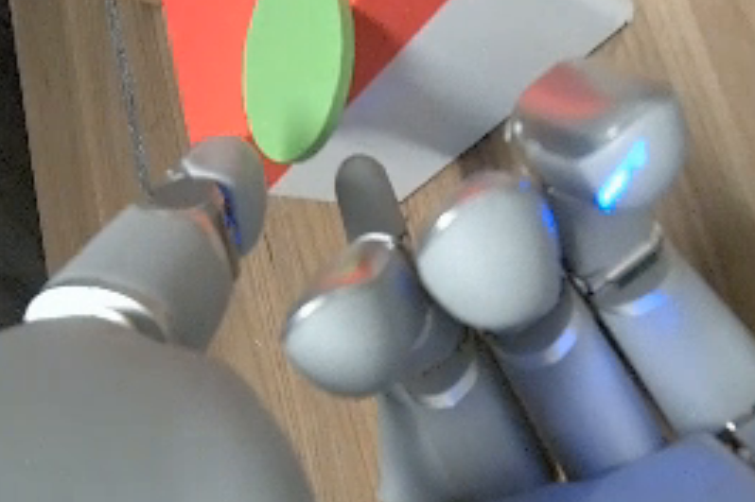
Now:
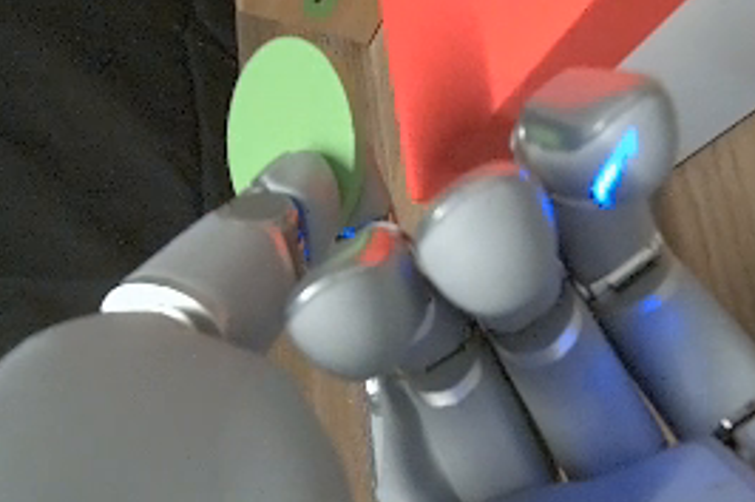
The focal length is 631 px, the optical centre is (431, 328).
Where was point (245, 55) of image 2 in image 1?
[19, 13]
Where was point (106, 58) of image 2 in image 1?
out of view
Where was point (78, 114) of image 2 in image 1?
out of view
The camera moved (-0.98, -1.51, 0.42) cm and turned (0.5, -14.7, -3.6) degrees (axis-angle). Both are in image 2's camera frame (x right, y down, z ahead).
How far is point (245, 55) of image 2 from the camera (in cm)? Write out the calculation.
Same point in image 1: (19, 13)
Lens distortion: small, but non-square pixels can throw off triangulation
Estimated depth ≈ 73.0 cm
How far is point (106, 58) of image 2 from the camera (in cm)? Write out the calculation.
Same point in image 1: out of view, so can't triangulate
Estimated depth ≈ 70.9 cm
